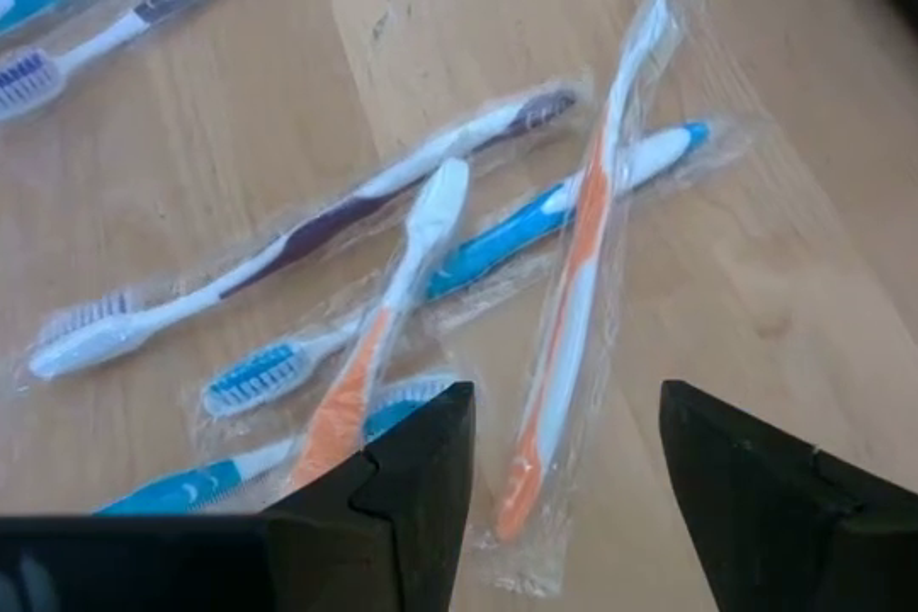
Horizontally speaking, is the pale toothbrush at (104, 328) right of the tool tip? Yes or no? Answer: no
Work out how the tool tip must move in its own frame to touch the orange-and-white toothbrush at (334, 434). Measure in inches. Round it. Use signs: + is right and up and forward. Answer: (-2, -1, 1)
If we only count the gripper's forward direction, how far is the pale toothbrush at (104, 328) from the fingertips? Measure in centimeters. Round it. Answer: 5
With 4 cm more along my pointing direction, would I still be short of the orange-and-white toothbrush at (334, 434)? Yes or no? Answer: no
